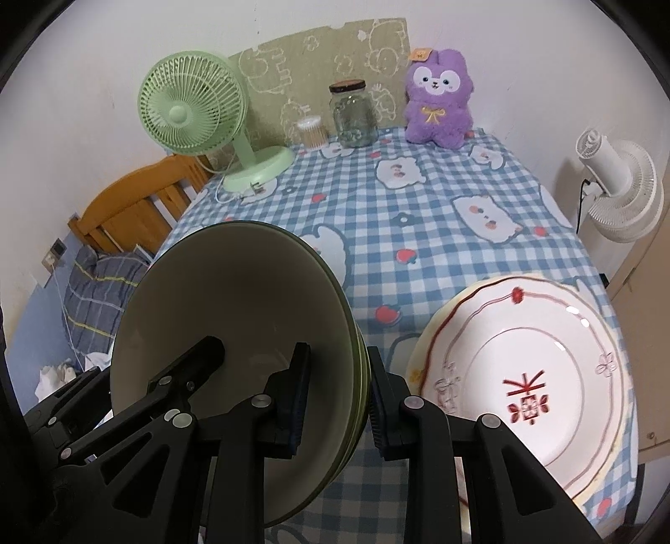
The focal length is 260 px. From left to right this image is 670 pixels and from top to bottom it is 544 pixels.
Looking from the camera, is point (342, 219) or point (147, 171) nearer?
point (342, 219)

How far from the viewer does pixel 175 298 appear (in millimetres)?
121

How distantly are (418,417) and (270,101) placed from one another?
63.8 cm

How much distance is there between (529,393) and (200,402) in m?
0.223

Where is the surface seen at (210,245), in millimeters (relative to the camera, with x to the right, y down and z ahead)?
(-58, -20, 113)

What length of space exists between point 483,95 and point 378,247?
0.491 m

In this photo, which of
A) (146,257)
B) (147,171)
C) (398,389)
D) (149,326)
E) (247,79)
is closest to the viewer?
(398,389)

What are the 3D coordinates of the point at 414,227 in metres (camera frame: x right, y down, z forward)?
(0.100, -0.075, 0.300)

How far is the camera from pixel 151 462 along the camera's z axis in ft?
0.149

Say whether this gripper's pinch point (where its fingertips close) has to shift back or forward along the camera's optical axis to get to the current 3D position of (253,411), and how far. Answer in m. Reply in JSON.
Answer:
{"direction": "back", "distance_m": 0.059}

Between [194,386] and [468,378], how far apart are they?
0.170 m

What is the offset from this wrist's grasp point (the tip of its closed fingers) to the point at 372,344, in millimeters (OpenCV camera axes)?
(34, 14, 94)

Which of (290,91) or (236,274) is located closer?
(236,274)

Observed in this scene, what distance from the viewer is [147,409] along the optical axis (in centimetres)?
7.0

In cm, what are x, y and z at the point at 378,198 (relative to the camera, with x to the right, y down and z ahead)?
(6.5, -12.9, 35.2)

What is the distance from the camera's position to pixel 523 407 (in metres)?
0.133

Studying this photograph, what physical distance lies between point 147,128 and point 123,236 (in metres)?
0.721

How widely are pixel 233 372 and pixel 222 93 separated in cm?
39.5

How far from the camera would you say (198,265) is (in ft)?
0.389

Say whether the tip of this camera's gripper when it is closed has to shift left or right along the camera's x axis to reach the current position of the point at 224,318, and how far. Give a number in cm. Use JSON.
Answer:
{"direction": "left", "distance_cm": 6.2}

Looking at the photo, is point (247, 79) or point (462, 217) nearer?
point (462, 217)

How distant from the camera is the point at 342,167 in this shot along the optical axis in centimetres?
42.8

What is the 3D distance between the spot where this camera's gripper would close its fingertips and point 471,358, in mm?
104

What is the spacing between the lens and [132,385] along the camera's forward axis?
0.098m

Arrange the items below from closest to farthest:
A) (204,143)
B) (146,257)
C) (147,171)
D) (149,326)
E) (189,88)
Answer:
(149,326), (189,88), (204,143), (147,171), (146,257)

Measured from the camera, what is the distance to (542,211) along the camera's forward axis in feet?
0.867

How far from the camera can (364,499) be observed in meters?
0.145
